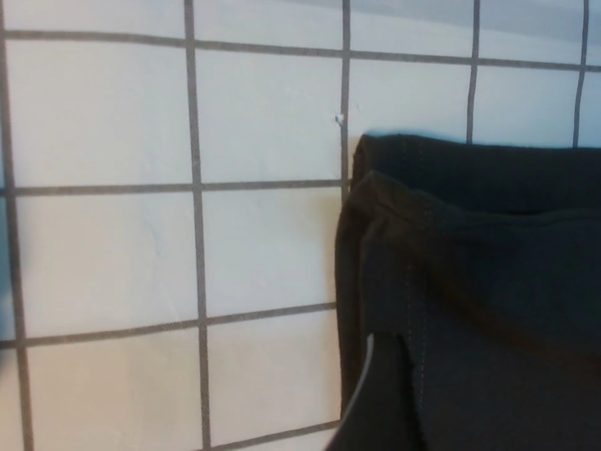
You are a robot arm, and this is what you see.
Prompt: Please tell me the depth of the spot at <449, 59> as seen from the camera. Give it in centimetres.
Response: 19 cm.

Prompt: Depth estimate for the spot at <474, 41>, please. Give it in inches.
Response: 7 in.

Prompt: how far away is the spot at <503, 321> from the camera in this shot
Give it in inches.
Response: 8 in.

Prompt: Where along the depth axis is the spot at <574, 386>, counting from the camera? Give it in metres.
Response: 0.21 m.

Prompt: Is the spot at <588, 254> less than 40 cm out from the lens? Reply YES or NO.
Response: YES.

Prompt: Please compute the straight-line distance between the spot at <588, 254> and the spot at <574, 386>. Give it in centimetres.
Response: 5 cm.

